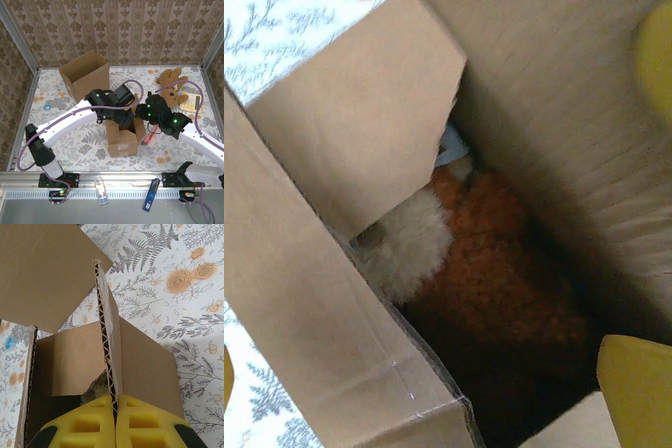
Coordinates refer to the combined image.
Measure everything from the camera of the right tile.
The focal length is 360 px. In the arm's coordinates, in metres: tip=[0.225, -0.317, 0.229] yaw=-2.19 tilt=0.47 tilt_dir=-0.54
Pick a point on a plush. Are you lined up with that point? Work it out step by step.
Plush: pixel (495, 280)
Spot straight below the gripper: (413, 330)
Offset right in the image ≈ 0.042 m
Offset up in the image ≈ 0.004 m
Image right, in the arm's axes = (cos(yaw), sin(yaw)) = (cos(-2.19), sin(-2.19)) = (-0.580, -0.814)
Image up, in the arm's axes = (-sin(yaw), cos(yaw)) = (0.814, -0.580)
Move = offset right * image right + offset up * image up = 0.042 * (-0.580, -0.814) + 0.004 * (0.814, -0.580) = (-0.021, -0.037) m
Goal = tip + move = (0.225, -0.317) + (-0.021, -0.037) = (0.204, -0.354) m
Length of the move = sqrt((-0.021)^2 + (-0.037)^2) = 0.043 m
Lined up (within 0.02 m)? 0.043 >= 0.02, so no
